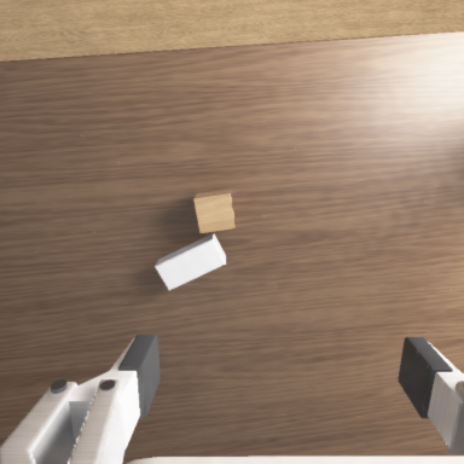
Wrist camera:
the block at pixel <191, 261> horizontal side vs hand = left
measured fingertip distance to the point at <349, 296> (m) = 0.299
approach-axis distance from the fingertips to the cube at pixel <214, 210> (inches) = 8.5
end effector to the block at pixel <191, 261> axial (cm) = 22.3
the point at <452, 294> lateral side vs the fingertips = right
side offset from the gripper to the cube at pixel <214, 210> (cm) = left: 4.8
